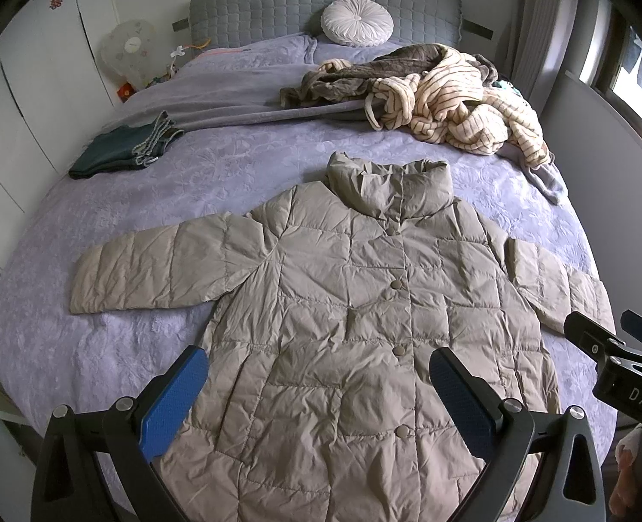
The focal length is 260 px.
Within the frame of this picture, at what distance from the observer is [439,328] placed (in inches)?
12.55

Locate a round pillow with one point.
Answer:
[357, 23]

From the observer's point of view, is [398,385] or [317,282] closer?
[398,385]

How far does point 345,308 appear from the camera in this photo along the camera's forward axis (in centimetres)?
35.1

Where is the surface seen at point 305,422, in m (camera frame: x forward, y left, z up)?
(0.255, 0.017, -0.179)

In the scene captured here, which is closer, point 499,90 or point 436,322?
point 436,322

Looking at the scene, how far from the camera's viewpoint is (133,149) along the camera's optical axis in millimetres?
541

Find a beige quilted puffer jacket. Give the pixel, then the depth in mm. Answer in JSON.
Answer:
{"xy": [340, 305], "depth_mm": 356}

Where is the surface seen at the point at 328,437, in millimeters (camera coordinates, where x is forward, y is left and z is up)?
(240, -9, -190)

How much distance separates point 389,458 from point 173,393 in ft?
0.802

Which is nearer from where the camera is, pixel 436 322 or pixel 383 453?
pixel 383 453

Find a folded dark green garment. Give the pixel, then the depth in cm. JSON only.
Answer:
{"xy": [121, 150], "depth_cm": 55.7}

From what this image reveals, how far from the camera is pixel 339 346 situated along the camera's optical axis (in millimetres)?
307

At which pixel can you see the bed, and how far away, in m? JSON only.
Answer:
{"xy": [237, 180], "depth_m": 0.515}

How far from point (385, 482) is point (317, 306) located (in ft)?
0.776

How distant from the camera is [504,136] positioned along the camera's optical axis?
517 millimetres

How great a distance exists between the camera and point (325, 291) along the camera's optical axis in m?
0.367

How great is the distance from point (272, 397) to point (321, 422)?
0.212 feet

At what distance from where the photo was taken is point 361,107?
0.580 metres

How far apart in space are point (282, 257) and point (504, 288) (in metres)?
0.360

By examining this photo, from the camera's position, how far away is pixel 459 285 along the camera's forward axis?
1.190ft
